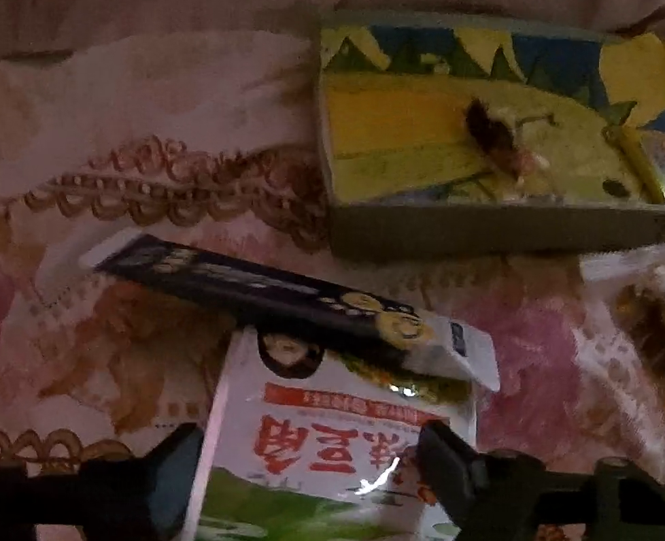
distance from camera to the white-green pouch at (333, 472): 13 cm.
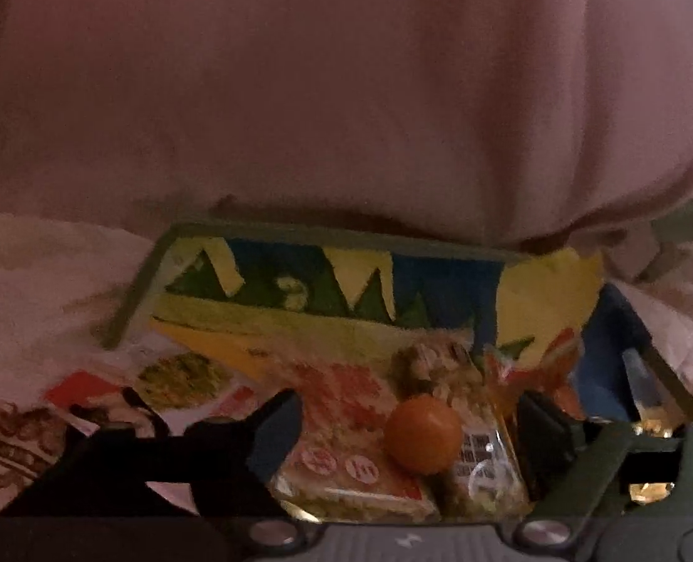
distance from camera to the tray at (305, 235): 36 cm.
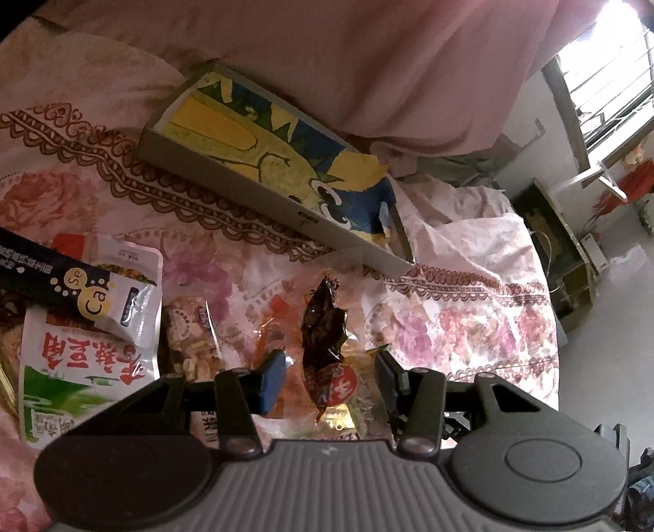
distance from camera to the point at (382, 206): 46 cm.
